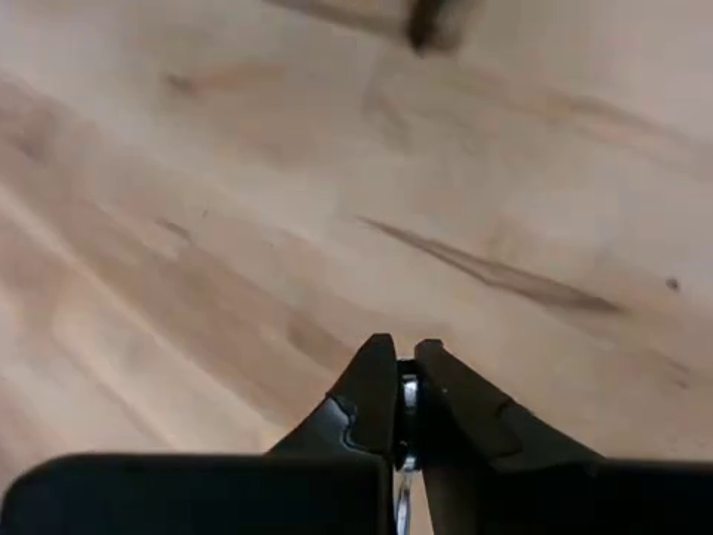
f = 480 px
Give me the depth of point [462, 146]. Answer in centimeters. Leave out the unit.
17.7
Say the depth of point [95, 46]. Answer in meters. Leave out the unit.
0.295
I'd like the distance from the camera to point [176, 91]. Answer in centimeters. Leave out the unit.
25.9
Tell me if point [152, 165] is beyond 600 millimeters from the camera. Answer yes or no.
no
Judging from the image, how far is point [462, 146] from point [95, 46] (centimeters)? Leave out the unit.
25.0
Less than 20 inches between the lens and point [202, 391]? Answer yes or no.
yes
